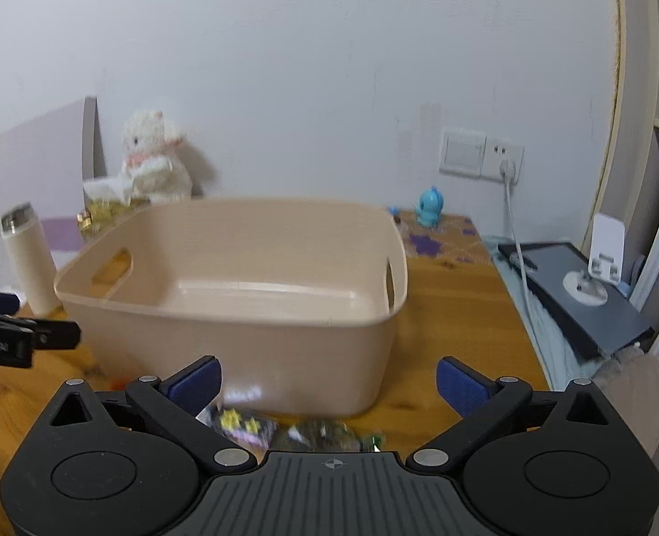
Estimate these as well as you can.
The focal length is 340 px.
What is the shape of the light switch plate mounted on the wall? The switch plate is approximately square.
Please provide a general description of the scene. A wooden table stands against a pale wall, with a large beige container at its centre and several small items around it. A white plush toy and a pale bottle are on the left, while a small blue figure and a dark flat object are on the right. Parts of a black gripper with blue pads are visible in the foreground.
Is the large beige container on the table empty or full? It appears empty.
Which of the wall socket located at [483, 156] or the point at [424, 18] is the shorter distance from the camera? The point at [424, 18] sits closer.
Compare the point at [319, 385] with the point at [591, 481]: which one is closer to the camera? I'd say the point at [591, 481].
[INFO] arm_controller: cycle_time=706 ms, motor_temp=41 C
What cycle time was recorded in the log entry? The recorded cycle time was 706 ms.
